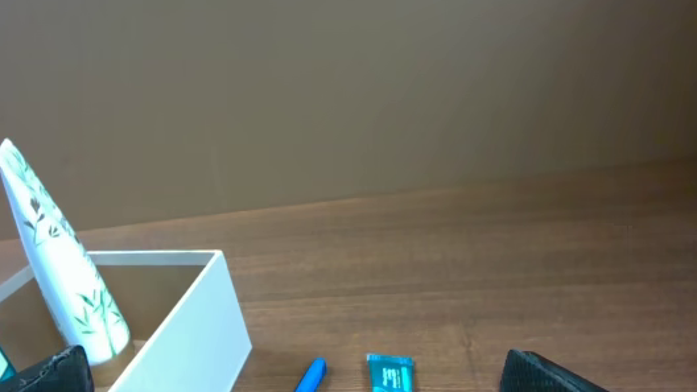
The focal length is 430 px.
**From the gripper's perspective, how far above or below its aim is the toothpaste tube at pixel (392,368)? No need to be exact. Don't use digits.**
one hundred sixty-seven millimetres down

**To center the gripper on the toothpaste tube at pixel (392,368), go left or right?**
right

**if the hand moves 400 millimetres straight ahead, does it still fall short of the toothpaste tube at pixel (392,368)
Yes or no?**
no

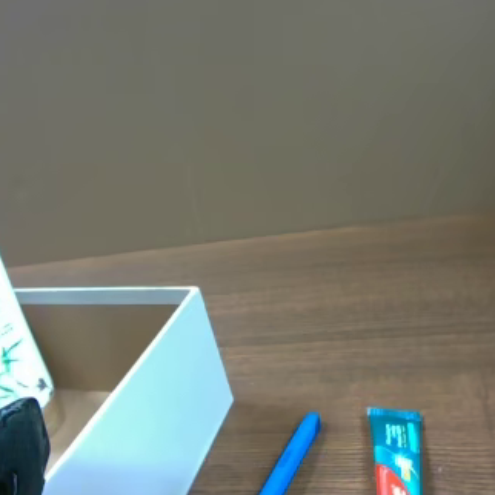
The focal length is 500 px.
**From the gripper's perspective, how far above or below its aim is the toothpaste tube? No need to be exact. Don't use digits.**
one hundred sixty-seven millimetres down

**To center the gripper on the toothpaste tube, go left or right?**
right

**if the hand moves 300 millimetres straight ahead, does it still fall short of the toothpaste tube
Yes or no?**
no

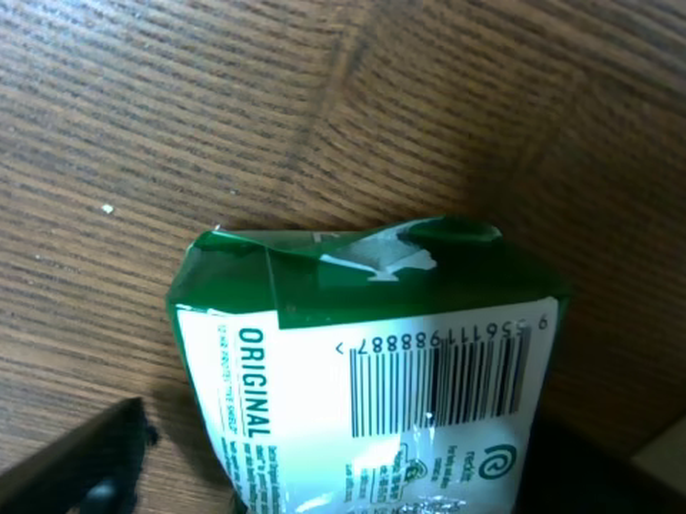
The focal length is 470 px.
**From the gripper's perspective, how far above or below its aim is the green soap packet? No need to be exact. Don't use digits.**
thirty-seven millimetres up

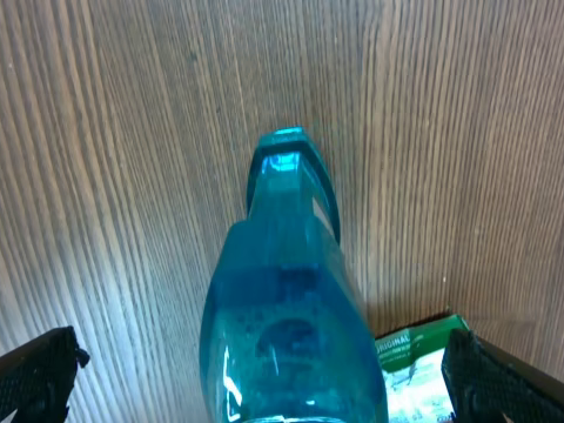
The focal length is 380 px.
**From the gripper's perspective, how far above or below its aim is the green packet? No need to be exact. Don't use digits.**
eighty-six millimetres down

